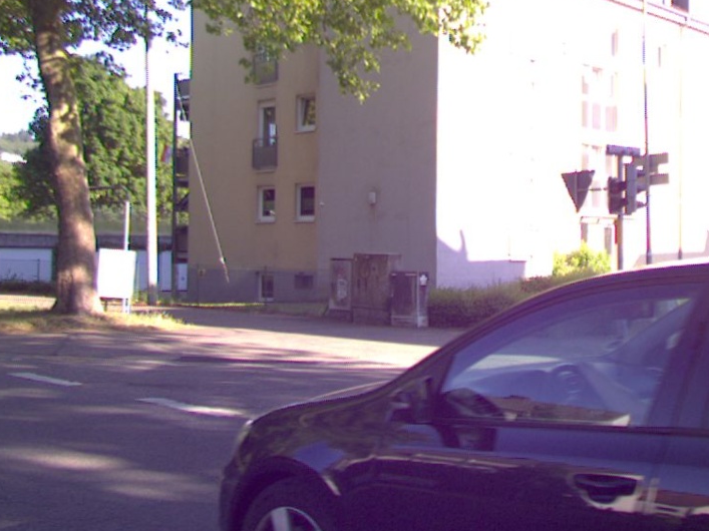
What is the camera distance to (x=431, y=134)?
2554cm

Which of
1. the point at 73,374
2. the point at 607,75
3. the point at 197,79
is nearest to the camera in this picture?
the point at 73,374

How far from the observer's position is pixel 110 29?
24.9 meters

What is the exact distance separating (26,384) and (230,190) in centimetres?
2395

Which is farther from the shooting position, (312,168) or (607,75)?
(607,75)

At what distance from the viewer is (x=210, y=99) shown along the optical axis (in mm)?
35354

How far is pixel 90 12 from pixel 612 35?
16.8 meters

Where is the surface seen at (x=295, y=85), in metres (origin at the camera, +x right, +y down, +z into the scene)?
(-1.75, -5.47, 31.80)

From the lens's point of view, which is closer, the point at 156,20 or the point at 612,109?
the point at 156,20

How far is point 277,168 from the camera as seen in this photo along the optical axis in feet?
107

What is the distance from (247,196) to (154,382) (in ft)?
75.6

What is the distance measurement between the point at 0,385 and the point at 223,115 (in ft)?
81.1

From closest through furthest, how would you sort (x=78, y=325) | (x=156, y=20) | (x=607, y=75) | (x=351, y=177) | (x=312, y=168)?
(x=78, y=325)
(x=156, y=20)
(x=351, y=177)
(x=312, y=168)
(x=607, y=75)

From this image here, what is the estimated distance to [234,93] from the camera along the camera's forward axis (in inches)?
1349

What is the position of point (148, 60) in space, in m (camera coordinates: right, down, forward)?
(-5.27, -5.26, 27.41)

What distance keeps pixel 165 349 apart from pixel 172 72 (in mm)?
24060

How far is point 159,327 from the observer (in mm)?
18114

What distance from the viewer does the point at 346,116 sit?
1105 inches

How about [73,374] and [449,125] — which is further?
[449,125]

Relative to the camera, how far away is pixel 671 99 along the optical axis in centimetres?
3501

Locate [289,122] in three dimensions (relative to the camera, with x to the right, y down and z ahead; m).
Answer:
(-1.94, -4.38, 32.04)

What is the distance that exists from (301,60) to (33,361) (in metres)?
19.7

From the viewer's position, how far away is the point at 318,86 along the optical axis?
31.0 meters
